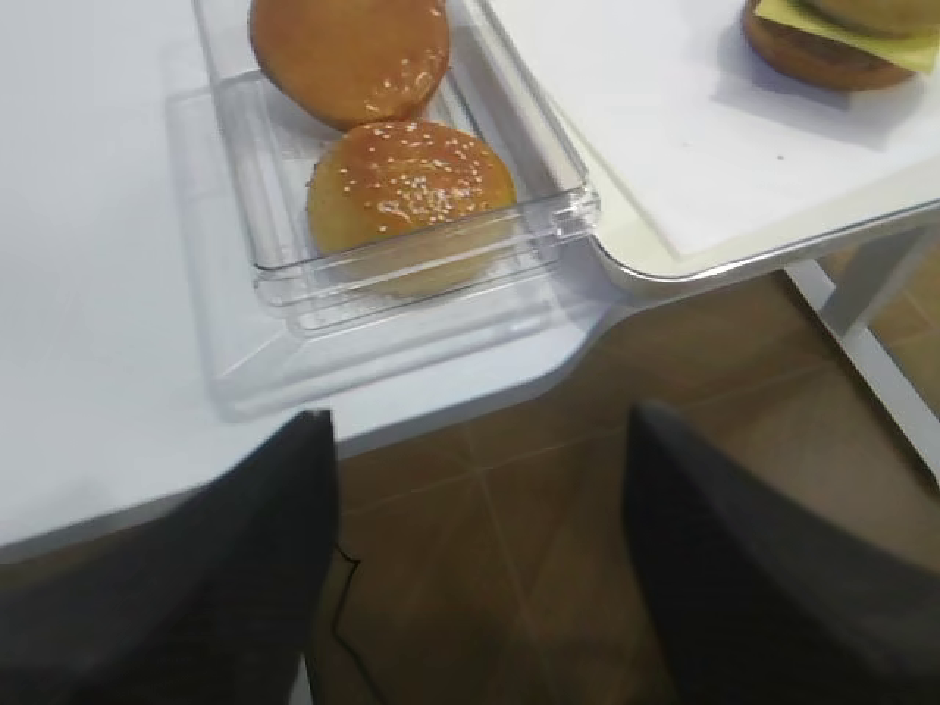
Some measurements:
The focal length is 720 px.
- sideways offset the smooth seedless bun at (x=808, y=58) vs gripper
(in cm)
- Right 16.9 centimetres.
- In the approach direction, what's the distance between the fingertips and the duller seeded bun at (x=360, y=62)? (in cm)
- About 26.7 centimetres.
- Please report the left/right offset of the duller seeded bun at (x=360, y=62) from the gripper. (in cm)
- Left 5.2 centimetres.
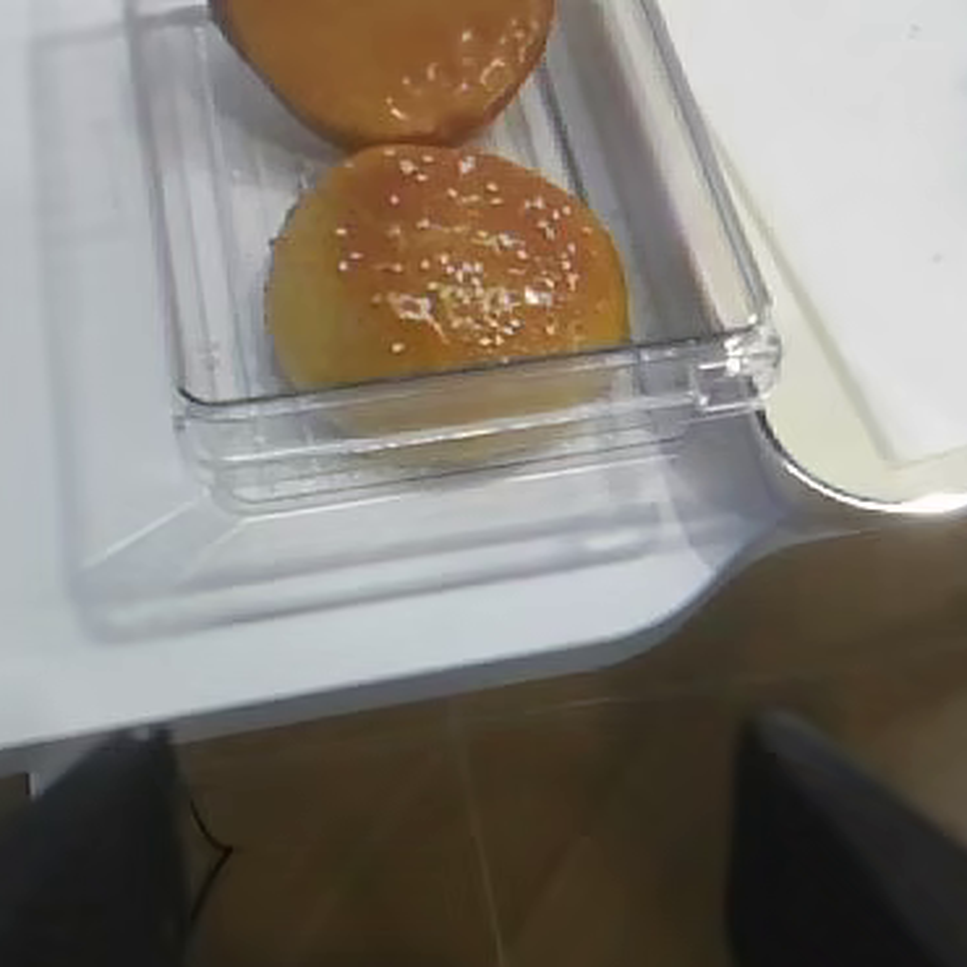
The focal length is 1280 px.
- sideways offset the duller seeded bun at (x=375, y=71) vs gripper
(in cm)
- Left 1.7 centimetres.
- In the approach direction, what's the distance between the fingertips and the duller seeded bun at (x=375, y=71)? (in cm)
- About 27.1 centimetres.
